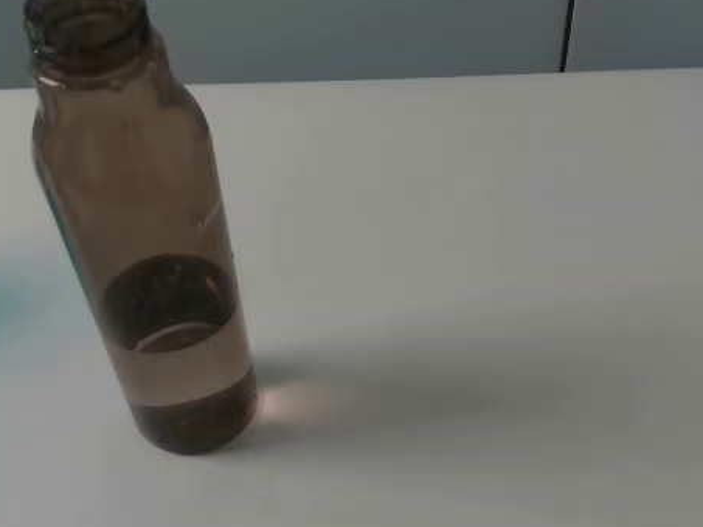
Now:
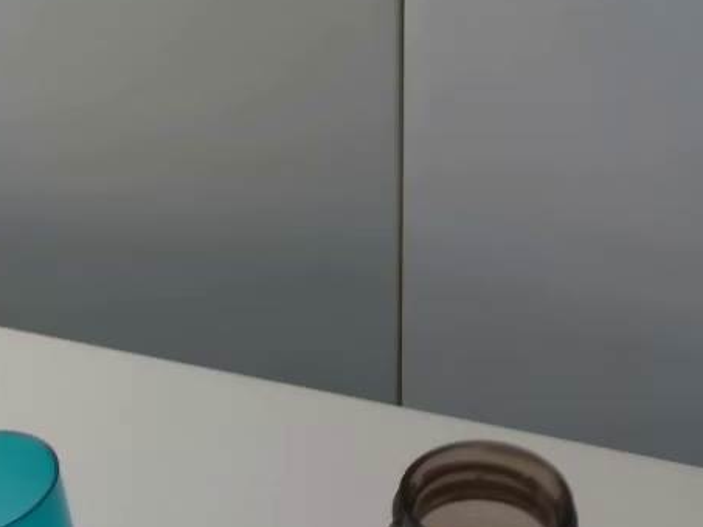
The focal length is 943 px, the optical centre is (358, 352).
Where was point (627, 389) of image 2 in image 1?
[271, 40]
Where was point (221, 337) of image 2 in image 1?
out of view
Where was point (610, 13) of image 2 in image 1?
out of view
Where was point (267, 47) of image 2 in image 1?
out of view
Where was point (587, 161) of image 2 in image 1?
out of view
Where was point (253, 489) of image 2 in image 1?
out of view
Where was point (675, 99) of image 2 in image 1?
out of view
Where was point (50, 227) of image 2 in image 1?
out of view
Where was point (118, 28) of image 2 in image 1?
out of view
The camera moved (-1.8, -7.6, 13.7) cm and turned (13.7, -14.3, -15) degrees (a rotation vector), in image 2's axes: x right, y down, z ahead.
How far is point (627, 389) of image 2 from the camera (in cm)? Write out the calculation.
Same point in image 1: (271, 40)
Lens distortion: small
Corrected for the turn = (271, 40) rotated by (-13.7, 14.3, 15) degrees = (557, 291)
Disparity in y = 291 - 389 = -98 px
Pixels from centre = 291 - 352 = -61 px
Depth = (focal length · move down - pixels from centre · move ahead) / disparity = (943 · (-7.6) - (-61) · 13.7) / (-98) = (-7166.8 - (-835.7)) / (-98) = -6331.1 / (-98) = 64.6 cm
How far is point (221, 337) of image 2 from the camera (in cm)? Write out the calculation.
Same point in image 1: out of view, so can't triangulate
Estimated depth ≈ 77.1 cm
